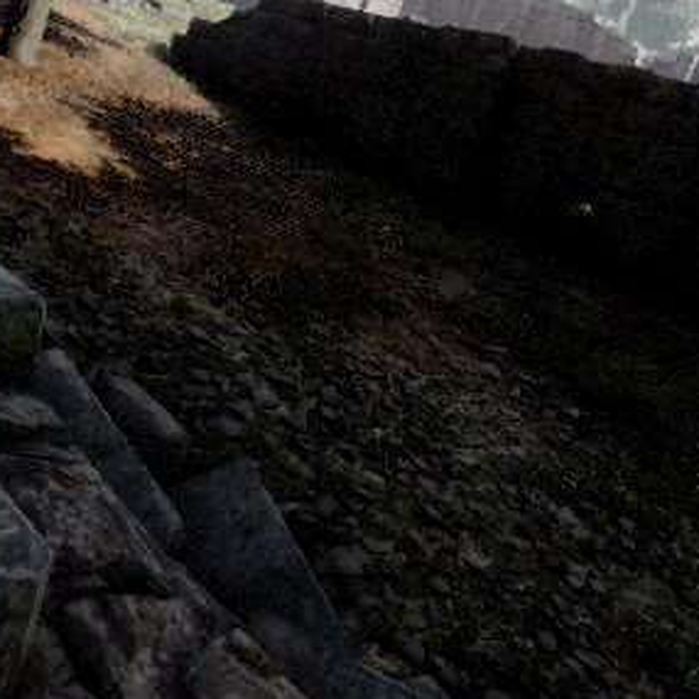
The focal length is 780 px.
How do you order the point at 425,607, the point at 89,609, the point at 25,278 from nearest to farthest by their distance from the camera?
the point at 89,609 → the point at 425,607 → the point at 25,278

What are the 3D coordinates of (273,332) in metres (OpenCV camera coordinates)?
(-0.60, -0.17, 6.16)

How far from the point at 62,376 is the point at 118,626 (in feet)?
7.27

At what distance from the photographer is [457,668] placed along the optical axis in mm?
3796

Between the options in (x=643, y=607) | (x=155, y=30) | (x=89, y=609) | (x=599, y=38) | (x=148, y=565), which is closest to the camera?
(x=89, y=609)

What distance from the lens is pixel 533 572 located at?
4664 millimetres

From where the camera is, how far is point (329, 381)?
5.70m

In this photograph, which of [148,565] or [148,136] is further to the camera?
[148,136]

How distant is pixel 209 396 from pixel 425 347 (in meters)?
2.66

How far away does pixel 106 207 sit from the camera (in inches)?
274

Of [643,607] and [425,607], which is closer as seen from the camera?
[425,607]

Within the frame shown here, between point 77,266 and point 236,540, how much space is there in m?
2.99

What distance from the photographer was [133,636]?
1.61 meters

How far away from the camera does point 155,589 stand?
180 centimetres

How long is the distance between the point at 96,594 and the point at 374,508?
3072 millimetres

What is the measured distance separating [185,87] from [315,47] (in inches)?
109

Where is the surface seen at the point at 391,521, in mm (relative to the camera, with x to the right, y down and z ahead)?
(204, 871, 4569)

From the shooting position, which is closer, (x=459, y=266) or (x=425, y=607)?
(x=425, y=607)

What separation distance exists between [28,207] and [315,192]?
512 cm

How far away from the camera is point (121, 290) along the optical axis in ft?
18.6

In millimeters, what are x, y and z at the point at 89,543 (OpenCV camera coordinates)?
(-555, 392, 1745)

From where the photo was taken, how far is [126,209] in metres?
7.15

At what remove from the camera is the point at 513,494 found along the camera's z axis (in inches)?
208
